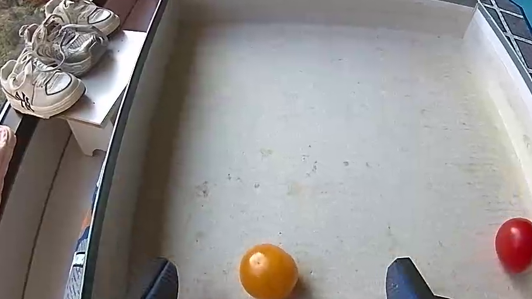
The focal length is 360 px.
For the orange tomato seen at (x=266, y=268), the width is 0.8 inches.
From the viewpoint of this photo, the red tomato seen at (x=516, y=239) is 5.1 inches away.
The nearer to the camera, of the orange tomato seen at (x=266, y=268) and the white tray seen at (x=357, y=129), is the orange tomato.
